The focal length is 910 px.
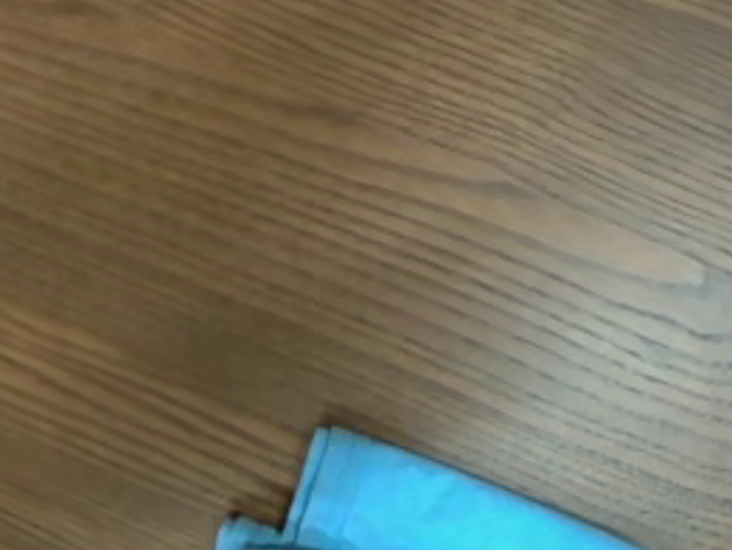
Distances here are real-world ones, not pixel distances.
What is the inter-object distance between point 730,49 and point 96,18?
0.246 metres

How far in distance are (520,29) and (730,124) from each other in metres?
0.089

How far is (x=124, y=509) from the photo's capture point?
1.174 feet

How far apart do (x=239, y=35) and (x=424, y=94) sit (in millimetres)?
75

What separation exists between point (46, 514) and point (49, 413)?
0.130 feet

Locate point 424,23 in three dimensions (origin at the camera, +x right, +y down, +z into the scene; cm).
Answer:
(2.3, -9.7, 35.4)

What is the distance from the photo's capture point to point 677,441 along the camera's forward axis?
0.344 metres

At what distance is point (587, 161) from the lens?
13.74 inches

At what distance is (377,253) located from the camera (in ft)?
1.160

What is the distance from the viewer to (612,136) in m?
0.349

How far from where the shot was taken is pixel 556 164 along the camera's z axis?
35.0cm

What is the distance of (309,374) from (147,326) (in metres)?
0.066

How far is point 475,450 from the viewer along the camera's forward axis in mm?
349

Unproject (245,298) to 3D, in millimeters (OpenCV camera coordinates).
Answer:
(-46, 9, 356)

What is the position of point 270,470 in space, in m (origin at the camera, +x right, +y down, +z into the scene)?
(-0.037, 0.076, 0.354)

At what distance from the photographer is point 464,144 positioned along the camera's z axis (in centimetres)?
35.2

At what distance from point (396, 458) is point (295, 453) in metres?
0.040

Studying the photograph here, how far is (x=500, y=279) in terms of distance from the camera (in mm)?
350
